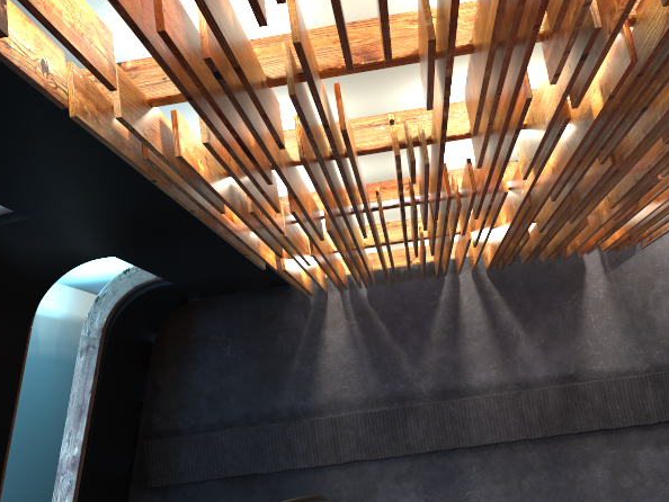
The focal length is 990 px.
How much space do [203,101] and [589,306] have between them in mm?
7023

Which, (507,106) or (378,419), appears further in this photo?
(378,419)

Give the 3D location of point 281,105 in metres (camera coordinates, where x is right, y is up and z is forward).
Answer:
(-0.31, 0.85, 5.73)

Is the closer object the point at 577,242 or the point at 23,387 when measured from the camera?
the point at 577,242

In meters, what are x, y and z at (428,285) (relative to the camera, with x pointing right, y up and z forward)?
(0.93, -0.33, 9.98)

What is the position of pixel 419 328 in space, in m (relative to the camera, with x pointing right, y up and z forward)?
(0.83, -0.75, 9.93)

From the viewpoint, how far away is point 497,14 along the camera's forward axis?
300cm

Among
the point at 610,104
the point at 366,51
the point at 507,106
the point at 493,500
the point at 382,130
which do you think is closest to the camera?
the point at 366,51

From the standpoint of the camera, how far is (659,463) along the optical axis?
377 inches

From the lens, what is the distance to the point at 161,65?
3.00m

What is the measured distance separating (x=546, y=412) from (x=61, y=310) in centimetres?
531

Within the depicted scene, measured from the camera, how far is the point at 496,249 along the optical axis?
8.43 metres

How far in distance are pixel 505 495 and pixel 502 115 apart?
6.14 m

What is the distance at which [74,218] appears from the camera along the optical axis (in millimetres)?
5520

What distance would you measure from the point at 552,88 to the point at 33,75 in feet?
7.31

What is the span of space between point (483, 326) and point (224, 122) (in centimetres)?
660

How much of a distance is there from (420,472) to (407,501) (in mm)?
299

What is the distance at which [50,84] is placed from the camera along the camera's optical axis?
3126 mm

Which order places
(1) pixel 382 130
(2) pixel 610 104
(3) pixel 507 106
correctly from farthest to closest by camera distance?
(1) pixel 382 130 → (2) pixel 610 104 → (3) pixel 507 106

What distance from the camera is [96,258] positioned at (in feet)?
22.5

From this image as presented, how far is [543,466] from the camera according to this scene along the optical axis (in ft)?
31.7

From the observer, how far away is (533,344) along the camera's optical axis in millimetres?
9823

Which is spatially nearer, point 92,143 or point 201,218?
point 92,143
